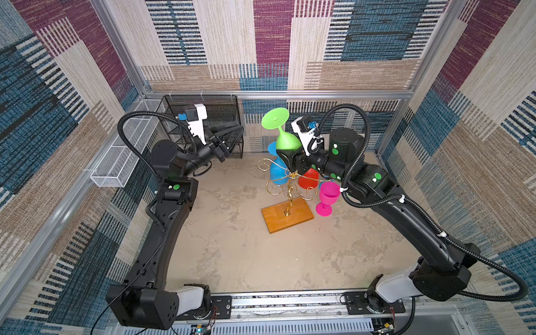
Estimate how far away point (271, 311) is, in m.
0.746
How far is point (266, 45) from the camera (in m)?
0.812
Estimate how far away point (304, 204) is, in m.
1.000
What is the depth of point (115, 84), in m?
0.790
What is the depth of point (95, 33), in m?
0.700
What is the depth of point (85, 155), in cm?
65.4
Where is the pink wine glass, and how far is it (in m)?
(323, 209), 0.985 m
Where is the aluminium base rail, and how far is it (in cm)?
(324, 313), 74.0 cm
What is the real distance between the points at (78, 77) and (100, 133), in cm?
17.5
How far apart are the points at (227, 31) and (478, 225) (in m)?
1.071
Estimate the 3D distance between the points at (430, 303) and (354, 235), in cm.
32.8
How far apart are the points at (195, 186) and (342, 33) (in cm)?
76.0
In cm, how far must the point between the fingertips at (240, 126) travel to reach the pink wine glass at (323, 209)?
60.5
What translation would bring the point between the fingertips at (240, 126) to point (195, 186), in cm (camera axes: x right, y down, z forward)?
-10.8, 16.2, -3.5
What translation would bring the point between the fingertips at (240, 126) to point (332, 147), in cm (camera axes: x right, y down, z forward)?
21.4, 7.2, -11.8
